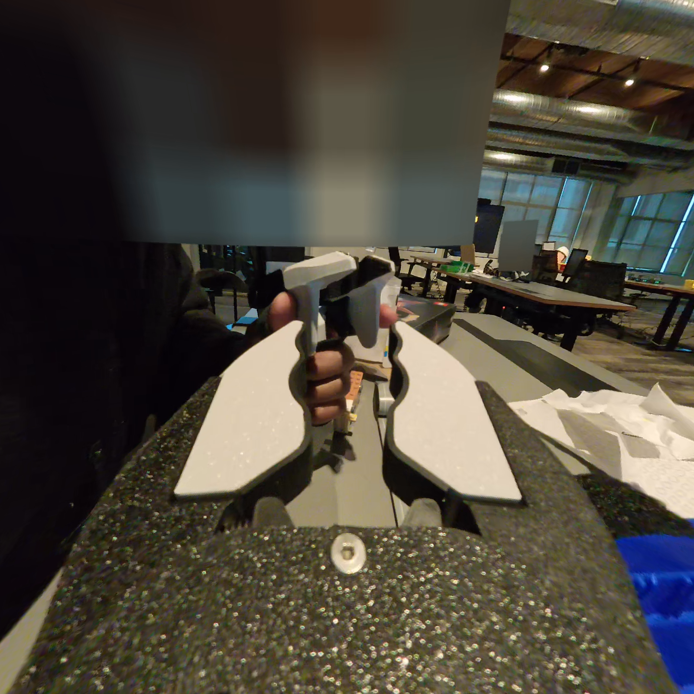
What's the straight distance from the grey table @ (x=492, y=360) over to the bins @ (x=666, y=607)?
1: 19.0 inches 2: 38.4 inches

1

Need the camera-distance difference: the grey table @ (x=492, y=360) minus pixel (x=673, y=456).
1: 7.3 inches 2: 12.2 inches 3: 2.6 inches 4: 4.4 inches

2

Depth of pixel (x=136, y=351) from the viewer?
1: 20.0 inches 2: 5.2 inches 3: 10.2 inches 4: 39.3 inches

3

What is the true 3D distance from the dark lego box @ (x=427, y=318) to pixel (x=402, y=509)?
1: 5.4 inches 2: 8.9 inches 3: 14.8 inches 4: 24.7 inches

3

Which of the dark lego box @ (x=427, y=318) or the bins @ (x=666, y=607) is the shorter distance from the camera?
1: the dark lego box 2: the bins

2

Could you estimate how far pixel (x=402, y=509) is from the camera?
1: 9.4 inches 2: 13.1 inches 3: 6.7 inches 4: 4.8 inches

1

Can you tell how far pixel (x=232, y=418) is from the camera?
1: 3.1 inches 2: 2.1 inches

1

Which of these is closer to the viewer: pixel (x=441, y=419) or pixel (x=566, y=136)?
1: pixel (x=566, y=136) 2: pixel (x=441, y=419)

2

